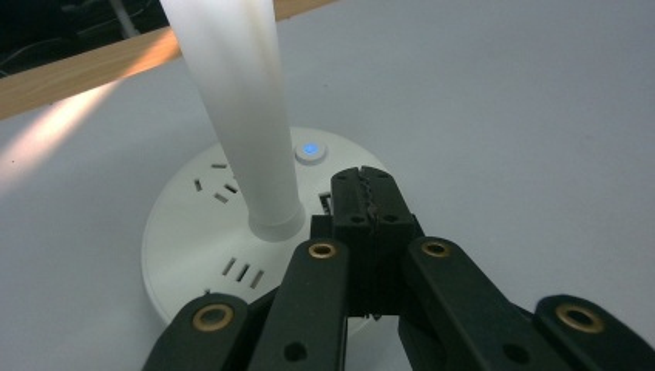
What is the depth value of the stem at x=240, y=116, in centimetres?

around 8.7cm

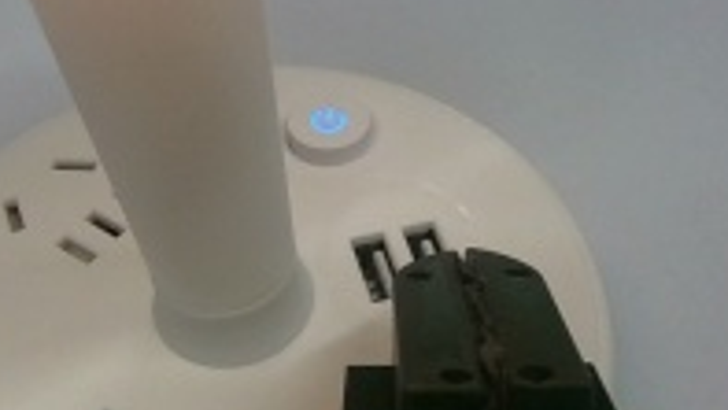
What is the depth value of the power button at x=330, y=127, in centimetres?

around 14.6cm

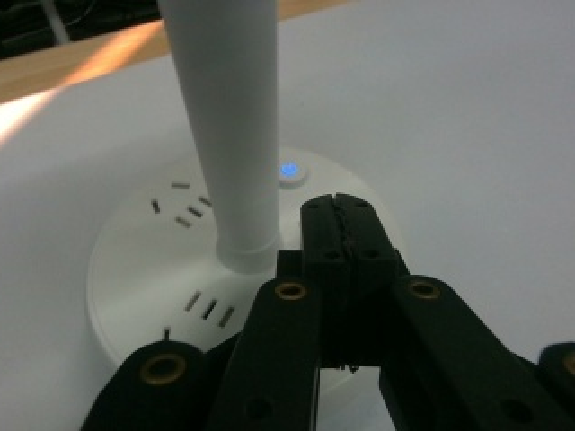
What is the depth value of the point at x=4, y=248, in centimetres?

around 18.1cm

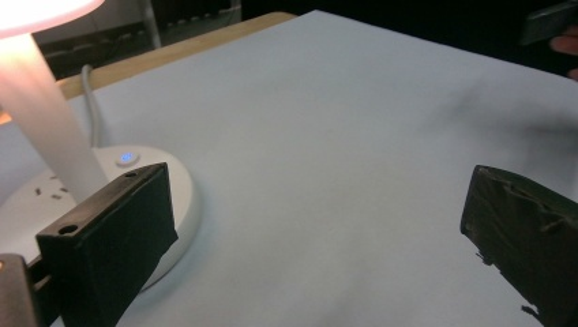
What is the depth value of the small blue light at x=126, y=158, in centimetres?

around 21.3cm

